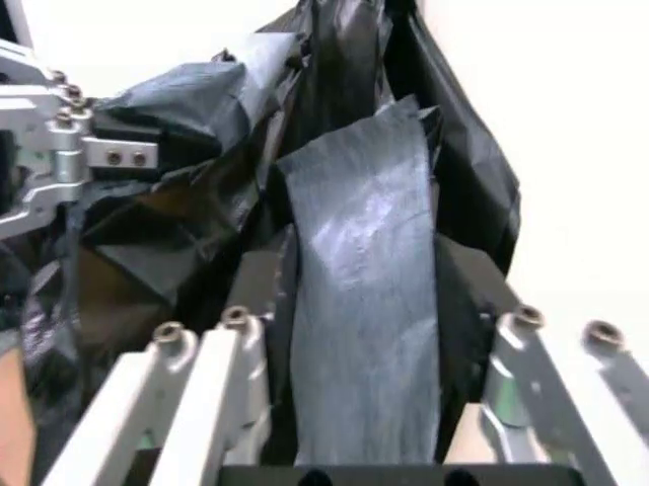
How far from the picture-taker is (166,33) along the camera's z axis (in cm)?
41.4

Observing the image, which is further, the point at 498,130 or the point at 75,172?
the point at 498,130

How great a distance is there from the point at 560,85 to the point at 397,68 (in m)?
0.126

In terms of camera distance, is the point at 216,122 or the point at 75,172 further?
the point at 216,122

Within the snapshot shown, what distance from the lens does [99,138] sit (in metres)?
0.140

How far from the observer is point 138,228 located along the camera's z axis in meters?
0.154

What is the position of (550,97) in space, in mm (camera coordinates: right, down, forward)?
(182, -87, 257)

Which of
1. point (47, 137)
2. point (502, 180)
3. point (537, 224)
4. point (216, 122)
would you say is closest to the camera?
point (47, 137)

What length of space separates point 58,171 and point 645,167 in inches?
14.46

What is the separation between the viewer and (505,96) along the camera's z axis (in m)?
0.271

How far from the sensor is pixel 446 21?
274 mm

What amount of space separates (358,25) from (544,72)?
14.9 cm

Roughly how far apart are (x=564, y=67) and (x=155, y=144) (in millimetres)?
288

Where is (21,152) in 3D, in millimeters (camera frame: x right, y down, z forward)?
(-110, -25, 119)

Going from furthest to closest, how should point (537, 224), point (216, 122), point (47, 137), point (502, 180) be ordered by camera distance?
point (537, 224) → point (502, 180) → point (216, 122) → point (47, 137)

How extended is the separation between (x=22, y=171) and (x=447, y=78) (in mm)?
258

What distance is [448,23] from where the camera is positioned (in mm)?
273

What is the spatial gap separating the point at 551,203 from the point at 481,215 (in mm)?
86

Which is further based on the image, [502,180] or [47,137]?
[502,180]

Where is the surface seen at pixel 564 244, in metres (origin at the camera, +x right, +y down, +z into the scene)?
(0.214, 0.000, 0.285)

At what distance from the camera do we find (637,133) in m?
0.241

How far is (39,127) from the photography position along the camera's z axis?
12.0 centimetres

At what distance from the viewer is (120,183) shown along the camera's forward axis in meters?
0.149
